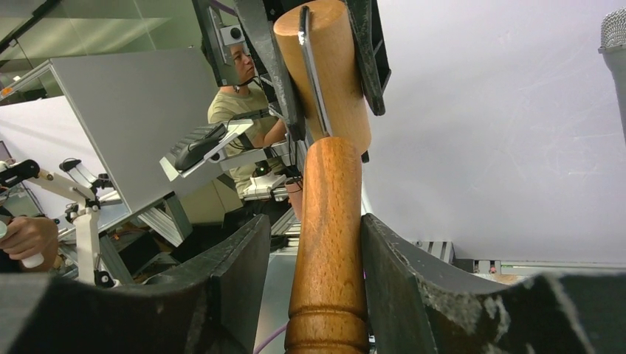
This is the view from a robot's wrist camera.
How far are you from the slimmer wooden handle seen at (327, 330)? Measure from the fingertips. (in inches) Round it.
2 in
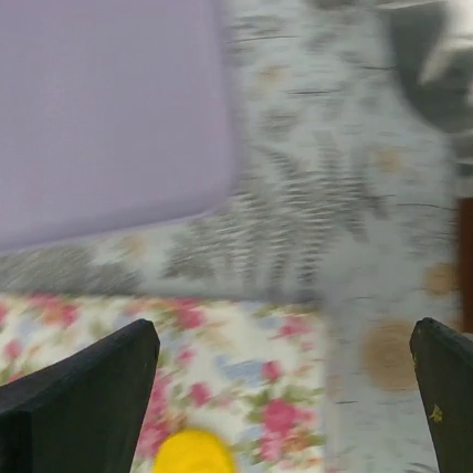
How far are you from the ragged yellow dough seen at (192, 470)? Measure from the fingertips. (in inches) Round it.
8 in
